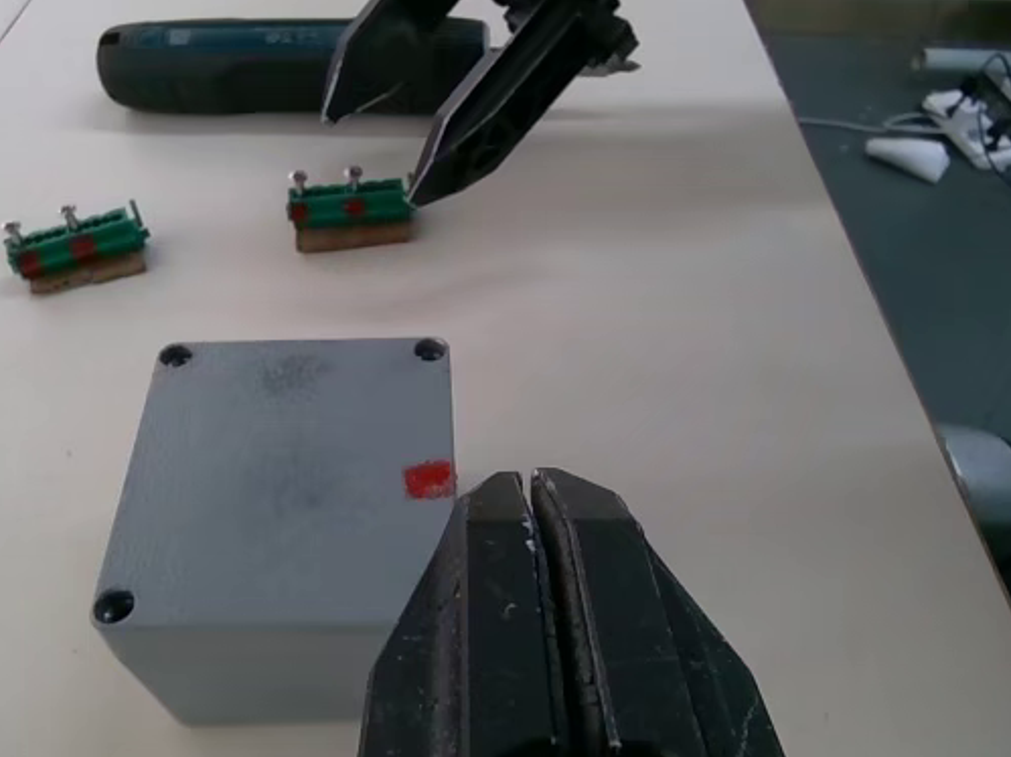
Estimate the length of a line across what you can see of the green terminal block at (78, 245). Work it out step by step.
Actual size ≈ 4.9 cm
Opposite edges: (9, 260), (148, 231)
Size in pixels = √((148 - 9)² + (260 - 231)²) = 142 px
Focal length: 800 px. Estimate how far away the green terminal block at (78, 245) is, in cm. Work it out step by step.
Depth = focal length · actual size / size in pixels = 800 · 4.9 / 142 = 27.6 cm
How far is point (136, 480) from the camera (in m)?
0.176
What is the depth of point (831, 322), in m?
0.292
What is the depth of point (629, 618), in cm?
6.6
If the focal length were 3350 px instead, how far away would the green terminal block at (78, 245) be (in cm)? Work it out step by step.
Depth = focal length · actual size / size in pixels = 3350 · 4.9 / 142 = 115.6 cm
